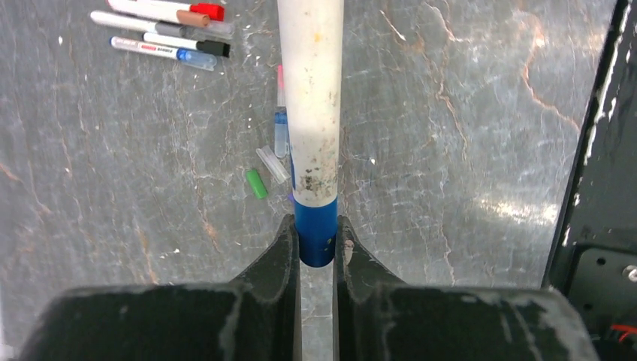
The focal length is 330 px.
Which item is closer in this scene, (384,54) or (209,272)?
(384,54)

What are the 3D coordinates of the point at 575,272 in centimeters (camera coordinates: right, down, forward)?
(20.8, 7.5, 26.6)

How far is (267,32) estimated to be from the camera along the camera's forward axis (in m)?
0.313

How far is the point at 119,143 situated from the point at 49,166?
0.125 m

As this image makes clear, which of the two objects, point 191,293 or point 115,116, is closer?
point 191,293

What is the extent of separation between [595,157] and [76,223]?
57.4 cm

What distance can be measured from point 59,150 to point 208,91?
0.778ft

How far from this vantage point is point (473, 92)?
0.890 feet

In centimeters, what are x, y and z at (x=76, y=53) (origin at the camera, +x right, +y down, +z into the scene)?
(-29.3, -15.2, 38.2)

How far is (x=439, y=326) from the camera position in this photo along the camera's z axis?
0.032 m

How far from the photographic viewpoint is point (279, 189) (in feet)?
1.102

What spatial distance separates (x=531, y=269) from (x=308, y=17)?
299 millimetres

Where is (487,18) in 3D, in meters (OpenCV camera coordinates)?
(0.132, -0.132, 0.260)

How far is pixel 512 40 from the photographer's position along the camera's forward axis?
0.258 m

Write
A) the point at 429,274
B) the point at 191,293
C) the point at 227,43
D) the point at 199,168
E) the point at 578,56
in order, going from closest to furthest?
the point at 191,293 → the point at 578,56 → the point at 429,274 → the point at 227,43 → the point at 199,168

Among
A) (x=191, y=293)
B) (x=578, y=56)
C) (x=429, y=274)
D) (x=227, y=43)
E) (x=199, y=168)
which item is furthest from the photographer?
(x=199, y=168)

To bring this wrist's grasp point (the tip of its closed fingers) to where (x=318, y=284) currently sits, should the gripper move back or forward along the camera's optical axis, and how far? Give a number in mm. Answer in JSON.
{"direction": "back", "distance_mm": 37}

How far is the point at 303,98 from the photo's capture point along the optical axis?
87 millimetres

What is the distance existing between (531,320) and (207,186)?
1.181 ft

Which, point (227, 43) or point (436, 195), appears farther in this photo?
point (227, 43)

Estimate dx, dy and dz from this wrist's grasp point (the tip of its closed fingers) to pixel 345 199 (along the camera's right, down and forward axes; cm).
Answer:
(2.3, -0.1, 16.9)

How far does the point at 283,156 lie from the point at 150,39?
191 mm

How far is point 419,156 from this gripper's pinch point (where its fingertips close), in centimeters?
17.2

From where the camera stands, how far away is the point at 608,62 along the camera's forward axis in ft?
0.797

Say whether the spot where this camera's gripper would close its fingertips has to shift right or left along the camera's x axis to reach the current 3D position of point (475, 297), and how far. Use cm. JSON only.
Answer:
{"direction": "right", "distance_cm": 1.8}

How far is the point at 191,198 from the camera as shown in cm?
36.8

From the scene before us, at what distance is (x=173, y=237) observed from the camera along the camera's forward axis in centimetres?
38.4
